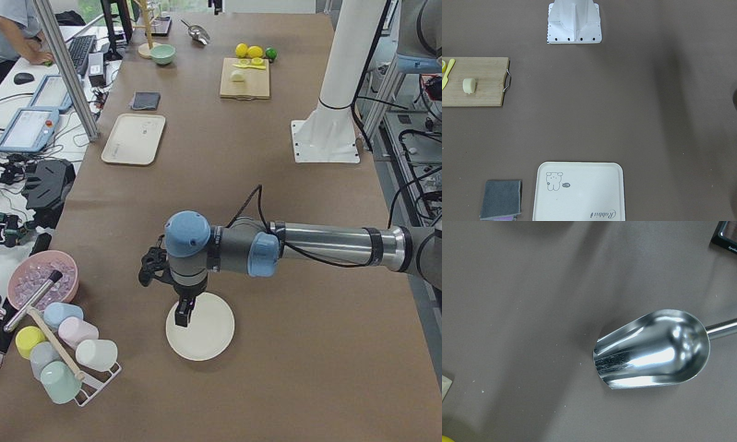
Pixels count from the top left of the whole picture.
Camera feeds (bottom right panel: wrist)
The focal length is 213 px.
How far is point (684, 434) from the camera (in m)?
0.291
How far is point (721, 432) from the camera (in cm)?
29.2
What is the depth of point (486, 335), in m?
0.301
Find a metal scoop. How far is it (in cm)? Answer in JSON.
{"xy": [651, 350], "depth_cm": 28.3}
